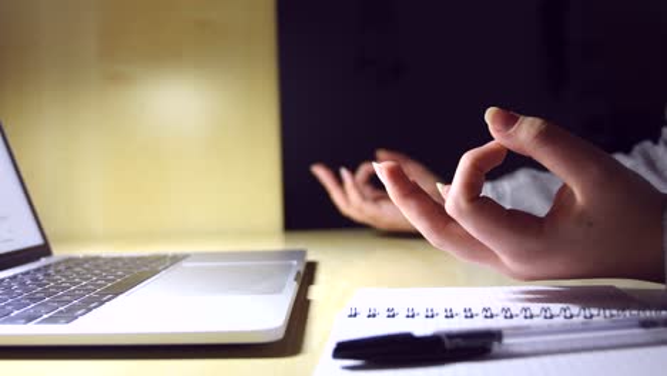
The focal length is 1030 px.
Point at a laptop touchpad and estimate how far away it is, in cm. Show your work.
Pixel: (221, 279)
Opposite edges: (137, 291), (292, 272)
Size in pixels = √((292 - 137)² + (291 - 272)²) = 156 px
True size ≈ 8.5 cm
Depth = focal length · true size / size in pixels = 1030 · 8.5 / 156 = 56.1 cm
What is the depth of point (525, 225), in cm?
48.0
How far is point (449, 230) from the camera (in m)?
0.511
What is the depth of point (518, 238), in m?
0.480
